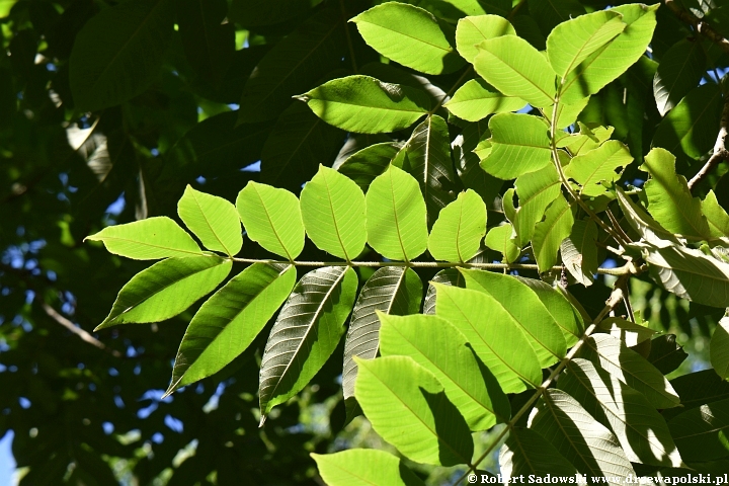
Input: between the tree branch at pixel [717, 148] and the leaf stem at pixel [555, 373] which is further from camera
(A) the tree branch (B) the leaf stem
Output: A
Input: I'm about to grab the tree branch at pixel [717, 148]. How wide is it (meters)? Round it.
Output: 0.01 m.
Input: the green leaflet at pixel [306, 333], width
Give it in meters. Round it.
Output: 0.04 m.
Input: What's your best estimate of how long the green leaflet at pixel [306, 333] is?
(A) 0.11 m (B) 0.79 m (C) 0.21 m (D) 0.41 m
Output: A
